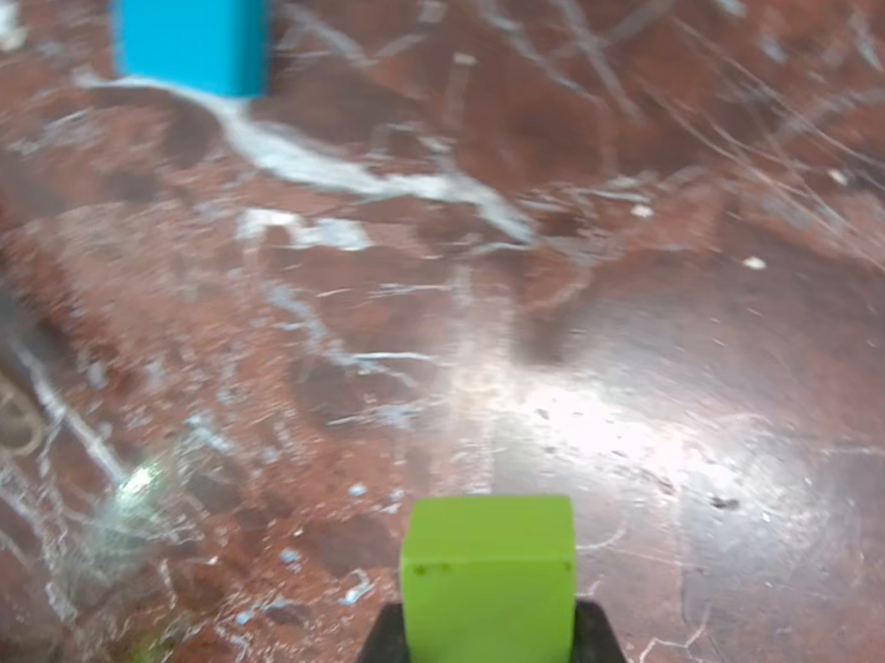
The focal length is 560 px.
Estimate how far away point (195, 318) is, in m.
0.168
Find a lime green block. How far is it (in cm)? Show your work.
Pixel: (488, 552)
Opposite edges: (409, 650), (570, 650)
Span in the image = 570 - 409 = 161 px
Actual span ≈ 2.3 cm
Distance from the camera = focal length * actual span / span in the image = 560 * 2.3 / 161 = 8.0 cm
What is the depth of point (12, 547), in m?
0.210
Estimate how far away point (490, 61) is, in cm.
13.5
